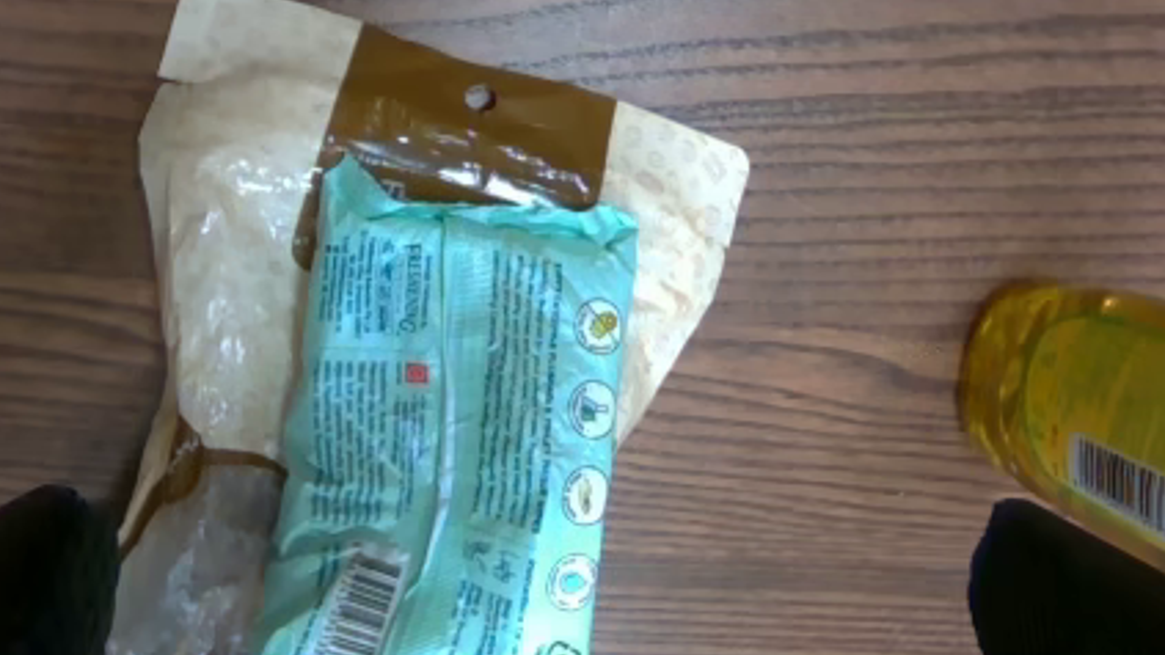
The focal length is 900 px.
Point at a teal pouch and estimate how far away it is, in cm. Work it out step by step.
Pixel: (469, 295)
Opposite edges: (284, 435), (609, 478)
Size in pixels = sqrt((609 - 284)^2 + (478 - 435)^2) = 328 px
Physical size ≈ 7.4 cm
Depth = focal length * physical size / size in pixels = 900 * 7.4 / 328 = 20.3 cm
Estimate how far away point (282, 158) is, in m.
0.210
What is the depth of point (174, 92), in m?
0.218
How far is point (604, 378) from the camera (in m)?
0.206
